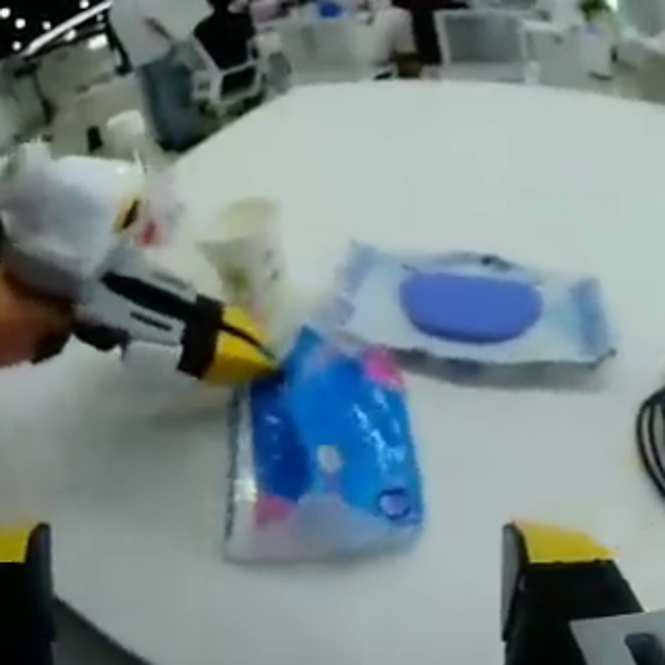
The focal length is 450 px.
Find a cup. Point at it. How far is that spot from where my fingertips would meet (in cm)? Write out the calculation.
Where the fingertips would meet: at (310, 518), depth ≈ 12.8 cm
Cup: at (244, 250), depth ≈ 31.8 cm
Ahead = object depth - fingertip depth = 31.8 - 12.8 = 19.0 cm
Right of the fingertips ≈ -3.2 cm
Down from the fingertips ≈ -11.7 cm
Distance = √(ahead² + right² + down²) = √(19.0² + (-3.2)² + (-11.7)²) = 22.5 cm
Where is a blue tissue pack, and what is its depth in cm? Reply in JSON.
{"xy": [328, 485], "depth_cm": 21.1}
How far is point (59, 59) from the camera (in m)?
4.168
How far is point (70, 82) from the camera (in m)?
4.368
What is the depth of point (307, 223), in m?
0.468
